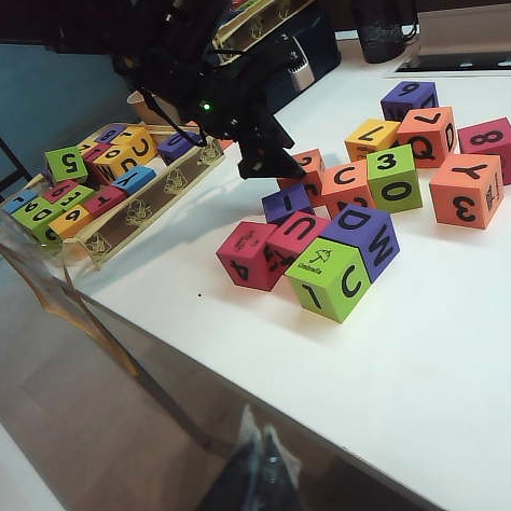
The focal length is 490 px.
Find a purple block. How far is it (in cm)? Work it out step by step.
Location: (362, 228)
Endpoints: (340, 212), (393, 258)
Span in pixels = sqrt((393 - 340)^2 + (258 - 212)^2) = 70 px
Actual span ≈ 6.8 cm
Depth = focal length * actual span / span in pixels = 490 * 6.8 / 70 = 47.6 cm
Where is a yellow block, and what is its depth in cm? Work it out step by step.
Location: (375, 136)
Endpoints: (346, 148), (398, 125)
Span in pixels = sqrt((398 - 346)^2 + (148 - 125)^2) = 57 px
Actual span ≈ 6.6 cm
Depth = focal length * actual span / span in pixels = 490 * 6.6 / 57 = 56.7 cm
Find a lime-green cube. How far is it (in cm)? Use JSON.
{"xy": [329, 279], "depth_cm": 42.1}
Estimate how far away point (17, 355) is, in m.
1.87
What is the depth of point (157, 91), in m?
0.47
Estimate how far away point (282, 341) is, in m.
0.45
